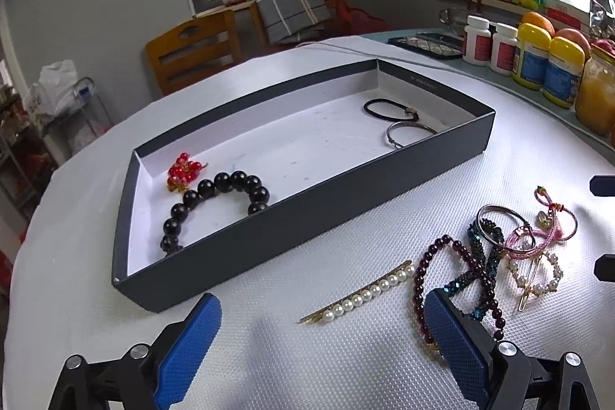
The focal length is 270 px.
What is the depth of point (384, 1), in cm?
89.0
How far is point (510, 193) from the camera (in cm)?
16.9
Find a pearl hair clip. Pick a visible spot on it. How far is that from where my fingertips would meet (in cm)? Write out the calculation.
Where the fingertips would meet: at (322, 291), depth ≈ 13.1 cm
Pearl hair clip: at (401, 272), depth ≈ 13.9 cm
Ahead = object depth − fingertip depth = 13.9 − 13.1 = 0.8 cm
Right of the fingertips ≈ 4.3 cm
Down from the fingertips ≈ -0.7 cm
Straight-line distance = √(ahead² + right² + down²) = √(0.8² + 4.3² + (-0.7)²) = 4.4 cm
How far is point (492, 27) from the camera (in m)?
0.309
